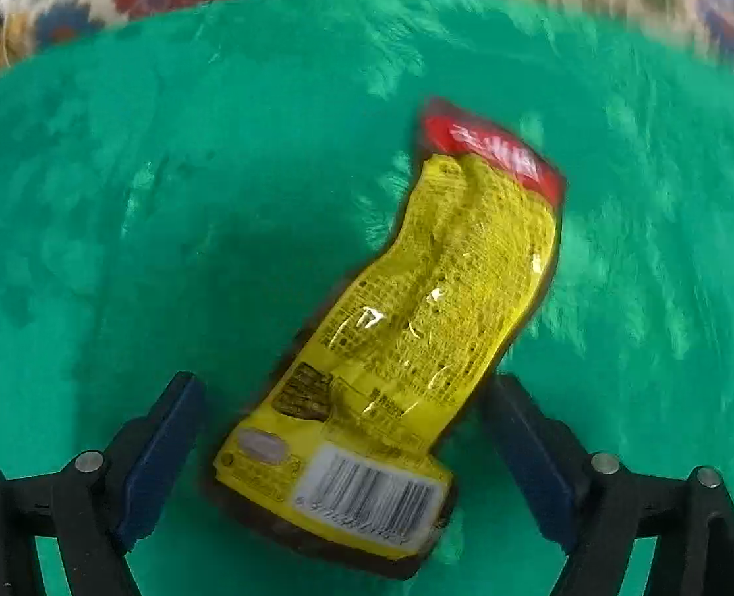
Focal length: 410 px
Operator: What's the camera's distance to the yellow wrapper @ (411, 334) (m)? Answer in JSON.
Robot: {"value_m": 0.112}
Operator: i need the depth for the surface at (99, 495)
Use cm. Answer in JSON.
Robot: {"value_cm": 6.1}
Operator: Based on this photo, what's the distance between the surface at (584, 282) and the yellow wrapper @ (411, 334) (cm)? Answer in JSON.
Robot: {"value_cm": 7.1}
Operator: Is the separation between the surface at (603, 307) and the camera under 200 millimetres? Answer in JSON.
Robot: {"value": true}
